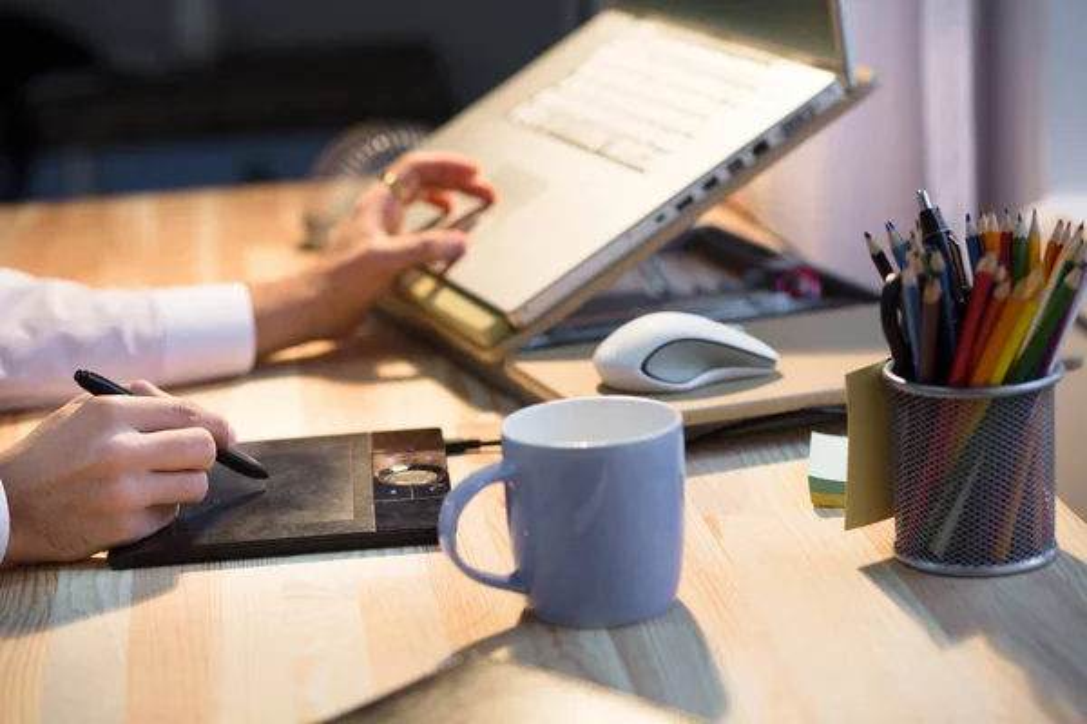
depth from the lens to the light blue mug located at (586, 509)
1.06 m
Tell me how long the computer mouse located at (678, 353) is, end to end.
0.10 m
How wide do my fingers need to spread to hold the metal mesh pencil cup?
0.09 m
